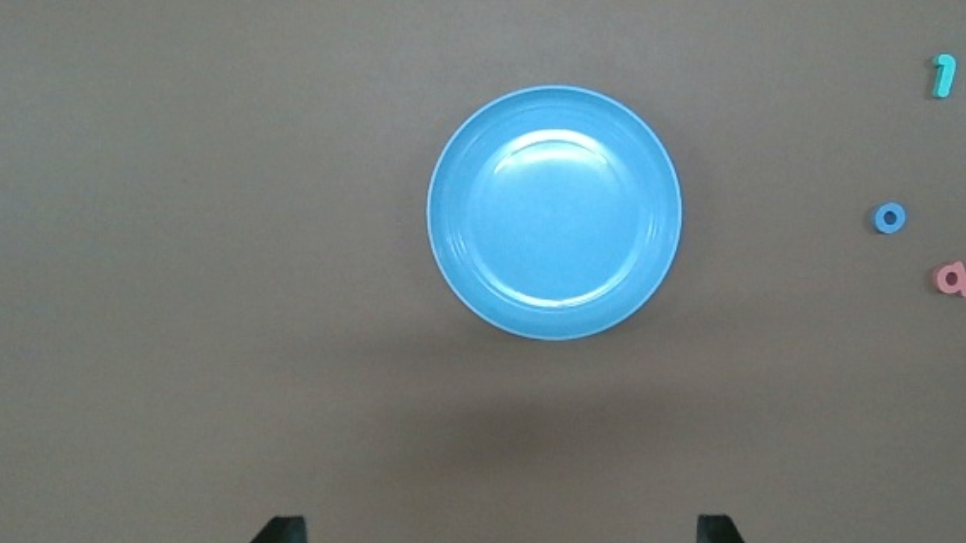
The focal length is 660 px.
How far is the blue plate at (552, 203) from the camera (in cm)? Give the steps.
Physical size ≈ 19.6 cm
Edge pixels: (554, 87), (554, 339)
Size in pixels = 339 − 87 = 252 px
Depth = focal length × physical size / size in pixels = 660 × 19.6 / 252 = 51.3 cm
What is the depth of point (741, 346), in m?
0.555
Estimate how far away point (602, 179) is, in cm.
52.7
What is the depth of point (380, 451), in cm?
56.6
